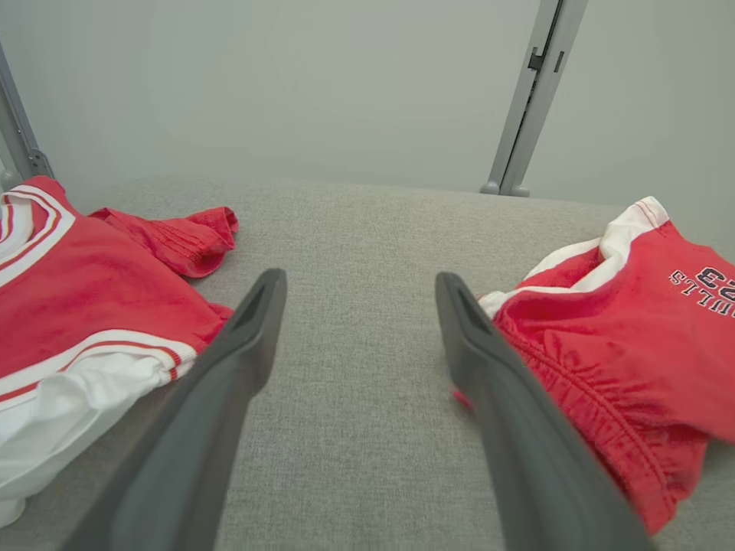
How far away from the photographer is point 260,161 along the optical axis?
761 mm

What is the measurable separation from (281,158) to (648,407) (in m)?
0.730

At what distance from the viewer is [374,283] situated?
0.287 metres

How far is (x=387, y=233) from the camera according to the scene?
34.5cm

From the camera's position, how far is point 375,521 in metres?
0.170

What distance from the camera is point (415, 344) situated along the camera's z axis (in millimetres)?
245

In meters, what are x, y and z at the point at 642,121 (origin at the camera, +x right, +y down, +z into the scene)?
(0.531, -0.298, 0.718)

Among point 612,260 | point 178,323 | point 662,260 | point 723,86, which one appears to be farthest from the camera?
point 723,86

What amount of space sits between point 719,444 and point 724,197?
87.3 centimetres

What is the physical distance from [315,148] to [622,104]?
59.1 cm

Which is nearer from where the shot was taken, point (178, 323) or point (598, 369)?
point (598, 369)

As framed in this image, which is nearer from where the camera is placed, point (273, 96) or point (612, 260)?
point (612, 260)

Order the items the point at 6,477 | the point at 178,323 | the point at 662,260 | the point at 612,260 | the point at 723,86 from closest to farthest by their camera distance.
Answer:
the point at 6,477 < the point at 178,323 < the point at 612,260 < the point at 662,260 < the point at 723,86

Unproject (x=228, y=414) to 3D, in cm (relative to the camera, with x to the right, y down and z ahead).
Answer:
(-2.5, 2.5, 6.7)

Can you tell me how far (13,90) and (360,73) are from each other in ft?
2.202

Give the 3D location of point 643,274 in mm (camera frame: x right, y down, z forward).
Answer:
(196, -1, 270)

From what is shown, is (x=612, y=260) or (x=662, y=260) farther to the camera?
(x=662, y=260)

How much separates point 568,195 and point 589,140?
0.390 feet

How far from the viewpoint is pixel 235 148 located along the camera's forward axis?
2.437 feet

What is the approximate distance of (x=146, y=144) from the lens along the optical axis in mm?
731

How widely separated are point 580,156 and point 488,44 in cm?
29.9

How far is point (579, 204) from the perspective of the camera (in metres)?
0.460

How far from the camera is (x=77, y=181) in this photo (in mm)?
775
